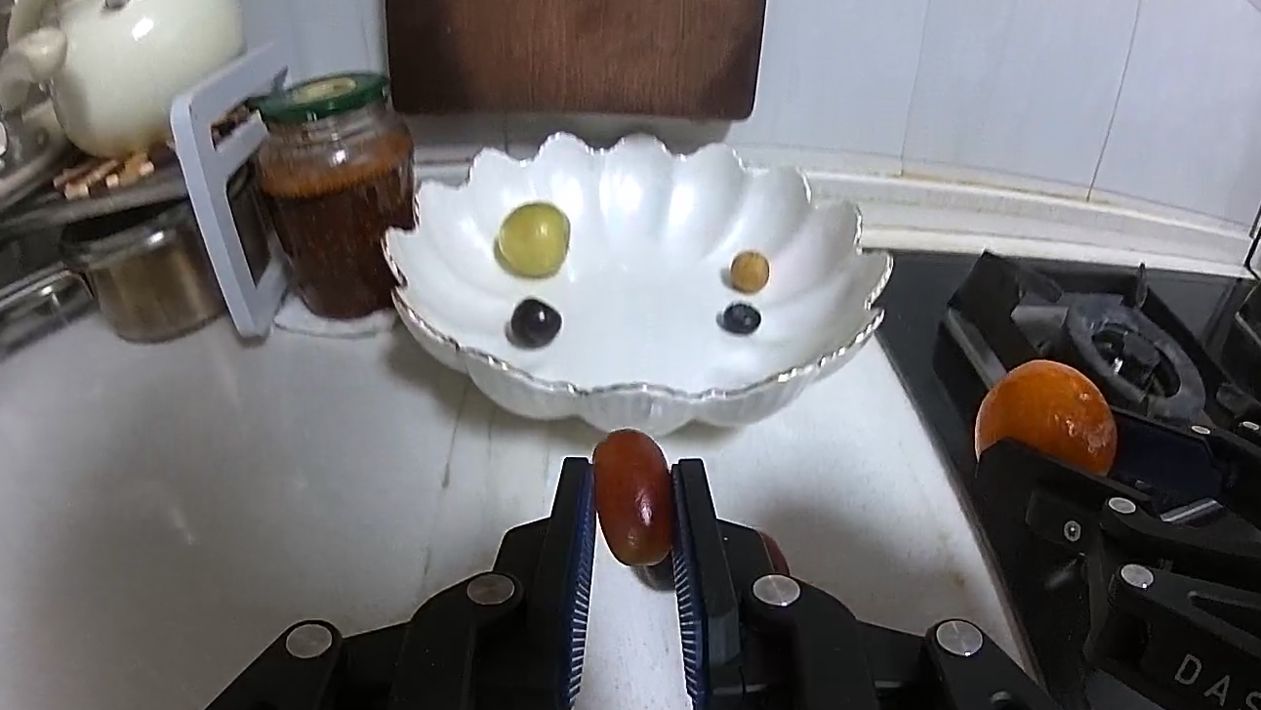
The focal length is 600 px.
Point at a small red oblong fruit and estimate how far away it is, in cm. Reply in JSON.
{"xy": [632, 507], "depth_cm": 11.2}
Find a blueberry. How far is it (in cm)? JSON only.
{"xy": [741, 318], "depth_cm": 34.7}
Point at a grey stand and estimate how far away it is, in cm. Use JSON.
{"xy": [215, 183], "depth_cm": 27.0}
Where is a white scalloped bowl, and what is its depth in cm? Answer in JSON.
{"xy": [793, 382], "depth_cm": 23.9}
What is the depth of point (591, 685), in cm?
19.5
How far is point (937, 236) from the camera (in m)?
0.49
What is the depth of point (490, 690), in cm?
6.0
